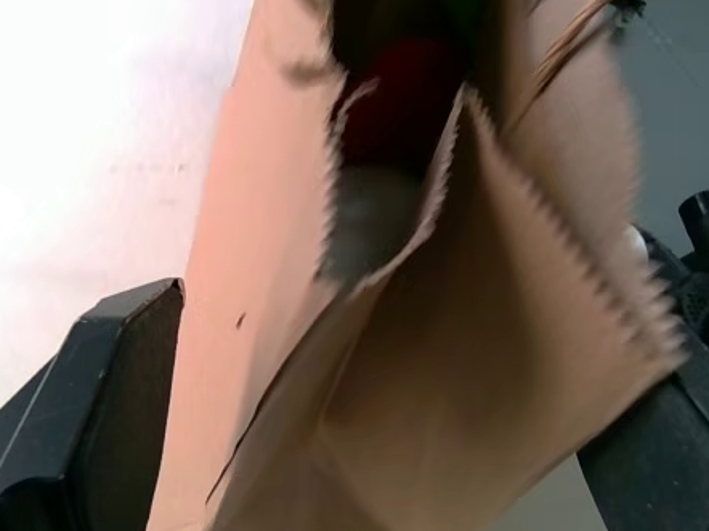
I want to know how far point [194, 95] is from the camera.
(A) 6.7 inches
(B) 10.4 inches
(B)
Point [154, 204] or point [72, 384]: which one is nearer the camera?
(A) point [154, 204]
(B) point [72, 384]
(B)
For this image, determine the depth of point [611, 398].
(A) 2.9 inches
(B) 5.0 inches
(A)
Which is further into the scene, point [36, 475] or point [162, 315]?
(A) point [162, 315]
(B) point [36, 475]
(A)
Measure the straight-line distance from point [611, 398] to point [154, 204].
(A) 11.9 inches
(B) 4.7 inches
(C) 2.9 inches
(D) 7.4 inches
(D)
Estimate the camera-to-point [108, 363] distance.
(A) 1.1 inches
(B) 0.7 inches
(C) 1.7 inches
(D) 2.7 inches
(D)
